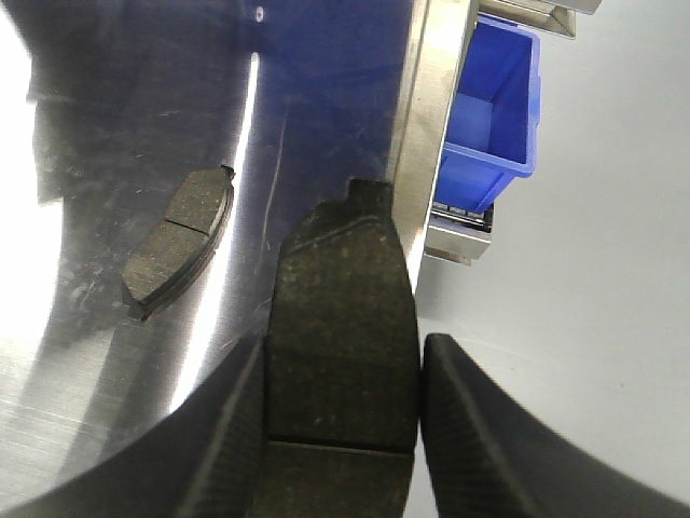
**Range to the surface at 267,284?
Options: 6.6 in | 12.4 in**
12.4 in

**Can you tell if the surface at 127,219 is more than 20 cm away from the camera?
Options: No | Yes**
Yes

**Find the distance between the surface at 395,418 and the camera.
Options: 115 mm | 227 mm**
115 mm

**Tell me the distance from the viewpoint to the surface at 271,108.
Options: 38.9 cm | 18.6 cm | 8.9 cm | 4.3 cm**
38.9 cm

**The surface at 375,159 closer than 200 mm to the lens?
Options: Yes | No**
No

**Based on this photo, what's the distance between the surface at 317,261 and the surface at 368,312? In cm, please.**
1.6 cm.

